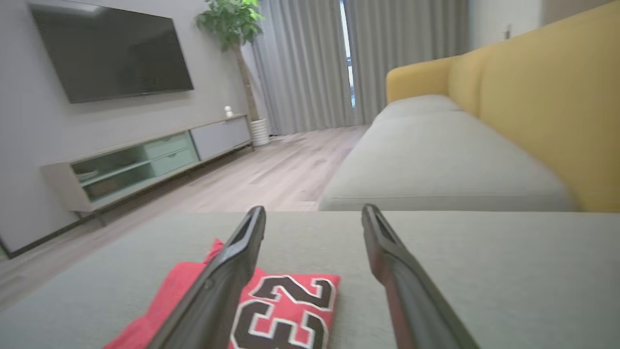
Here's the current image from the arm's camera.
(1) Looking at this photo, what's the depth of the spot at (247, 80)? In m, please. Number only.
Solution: 3.28
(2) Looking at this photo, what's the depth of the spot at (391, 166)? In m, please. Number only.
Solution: 0.66
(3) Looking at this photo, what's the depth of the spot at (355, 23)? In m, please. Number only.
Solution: 3.08
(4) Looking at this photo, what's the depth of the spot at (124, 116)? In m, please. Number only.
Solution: 2.05
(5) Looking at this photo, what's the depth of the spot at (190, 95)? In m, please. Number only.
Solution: 2.67
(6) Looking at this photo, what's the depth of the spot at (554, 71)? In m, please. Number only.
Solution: 0.56
